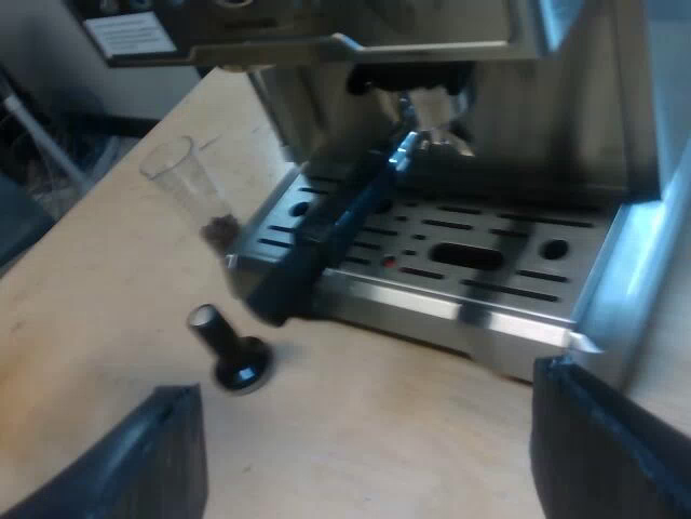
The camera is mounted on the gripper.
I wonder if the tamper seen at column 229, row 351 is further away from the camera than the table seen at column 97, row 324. No
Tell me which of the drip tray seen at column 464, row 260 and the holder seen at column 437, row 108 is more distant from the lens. drip tray
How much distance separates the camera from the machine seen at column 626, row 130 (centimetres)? 40.2
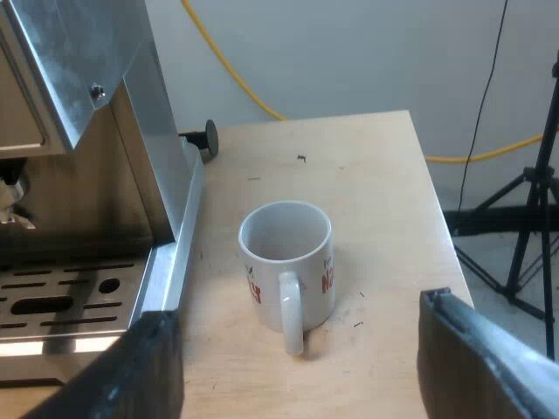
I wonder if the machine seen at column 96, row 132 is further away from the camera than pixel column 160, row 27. No
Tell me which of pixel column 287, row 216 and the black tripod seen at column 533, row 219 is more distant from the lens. black tripod seen at column 533, row 219
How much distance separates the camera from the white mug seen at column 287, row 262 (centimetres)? 43.0
